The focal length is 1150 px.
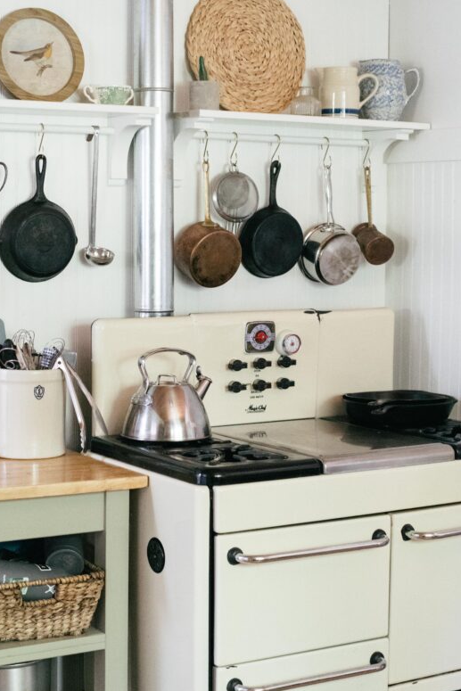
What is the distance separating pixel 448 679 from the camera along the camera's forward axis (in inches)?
106

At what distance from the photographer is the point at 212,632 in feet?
7.80

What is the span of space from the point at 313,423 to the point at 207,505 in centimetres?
78

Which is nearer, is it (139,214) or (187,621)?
(187,621)

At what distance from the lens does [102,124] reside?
9.52ft

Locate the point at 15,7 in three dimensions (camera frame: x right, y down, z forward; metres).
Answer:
(-0.52, -0.82, 2.84)

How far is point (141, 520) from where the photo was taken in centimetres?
257

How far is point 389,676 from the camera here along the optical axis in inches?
103

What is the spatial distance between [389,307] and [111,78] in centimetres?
109

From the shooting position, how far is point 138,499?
258 cm

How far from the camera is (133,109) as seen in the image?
2785mm

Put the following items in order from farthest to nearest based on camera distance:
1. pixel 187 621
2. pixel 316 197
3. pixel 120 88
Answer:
1. pixel 316 197
2. pixel 120 88
3. pixel 187 621

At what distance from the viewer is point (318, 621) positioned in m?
2.49

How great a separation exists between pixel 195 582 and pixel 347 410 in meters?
0.88

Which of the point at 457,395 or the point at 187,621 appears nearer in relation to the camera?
the point at 187,621

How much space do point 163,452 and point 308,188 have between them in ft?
3.54

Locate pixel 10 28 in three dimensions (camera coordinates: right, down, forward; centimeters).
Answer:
(-53, -76, 278)

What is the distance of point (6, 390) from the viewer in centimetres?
269

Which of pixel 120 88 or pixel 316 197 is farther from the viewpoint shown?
pixel 316 197

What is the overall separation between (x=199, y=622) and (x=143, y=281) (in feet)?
3.16

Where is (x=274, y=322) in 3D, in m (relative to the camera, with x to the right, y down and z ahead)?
(0.12, -0.06, 3.07)

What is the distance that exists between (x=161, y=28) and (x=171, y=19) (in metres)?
0.04

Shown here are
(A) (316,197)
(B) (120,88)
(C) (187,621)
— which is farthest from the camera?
(A) (316,197)
